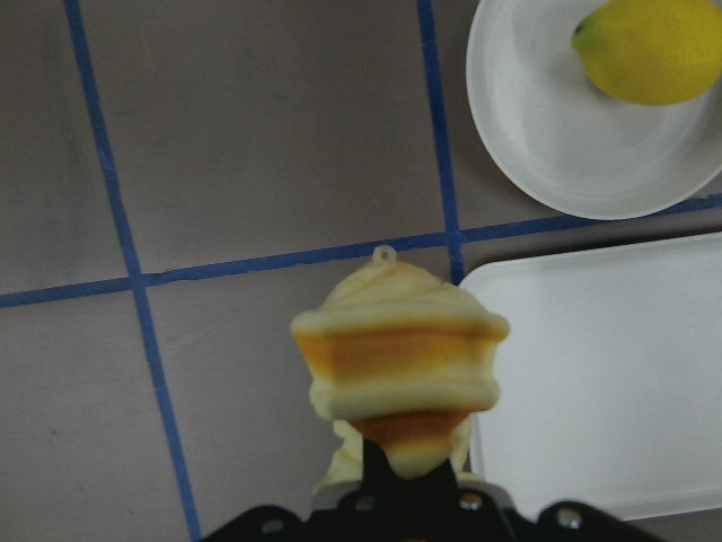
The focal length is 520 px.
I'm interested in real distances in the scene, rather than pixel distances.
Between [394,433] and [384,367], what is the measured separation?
0.68 inches

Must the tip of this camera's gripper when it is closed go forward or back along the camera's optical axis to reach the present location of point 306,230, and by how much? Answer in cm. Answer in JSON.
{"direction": "forward", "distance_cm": 22.7}

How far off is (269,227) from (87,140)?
0.467 feet

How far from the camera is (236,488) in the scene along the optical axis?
425 millimetres

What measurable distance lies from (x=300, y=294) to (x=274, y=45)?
17.7 cm

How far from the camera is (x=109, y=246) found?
38.9 cm

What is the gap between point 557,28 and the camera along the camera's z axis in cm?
35.9

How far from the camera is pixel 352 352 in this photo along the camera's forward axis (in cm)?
14.0

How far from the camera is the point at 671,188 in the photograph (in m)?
0.363

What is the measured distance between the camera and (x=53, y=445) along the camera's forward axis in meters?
0.418

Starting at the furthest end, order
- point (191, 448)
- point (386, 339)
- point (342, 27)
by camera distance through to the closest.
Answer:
point (191, 448) > point (342, 27) > point (386, 339)

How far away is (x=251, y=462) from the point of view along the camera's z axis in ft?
1.382

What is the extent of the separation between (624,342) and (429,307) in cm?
32.0

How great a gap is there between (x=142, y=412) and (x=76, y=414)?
5.3 cm

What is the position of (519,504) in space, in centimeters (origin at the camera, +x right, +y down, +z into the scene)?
(12.7, 18.9, 42.6)

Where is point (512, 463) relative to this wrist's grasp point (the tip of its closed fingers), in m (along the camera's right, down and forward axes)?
(0.108, 0.096, 0.259)

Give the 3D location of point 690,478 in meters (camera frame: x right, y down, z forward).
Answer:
(0.265, 0.168, 0.422)

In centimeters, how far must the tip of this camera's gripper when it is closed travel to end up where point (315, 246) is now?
24.6

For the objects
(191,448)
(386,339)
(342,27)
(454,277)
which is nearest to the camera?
(386,339)

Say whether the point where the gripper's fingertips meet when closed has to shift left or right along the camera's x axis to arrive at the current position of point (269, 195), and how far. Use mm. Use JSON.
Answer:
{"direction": "left", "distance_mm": 80}

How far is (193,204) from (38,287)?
0.135 metres

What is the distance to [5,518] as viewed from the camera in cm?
43.1

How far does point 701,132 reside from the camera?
0.366m

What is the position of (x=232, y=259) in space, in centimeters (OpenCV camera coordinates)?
(-9.7, -0.9, 39.1)

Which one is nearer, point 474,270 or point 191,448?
point 474,270

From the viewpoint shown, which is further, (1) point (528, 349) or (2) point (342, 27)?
(1) point (528, 349)

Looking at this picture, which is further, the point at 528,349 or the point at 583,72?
the point at 528,349
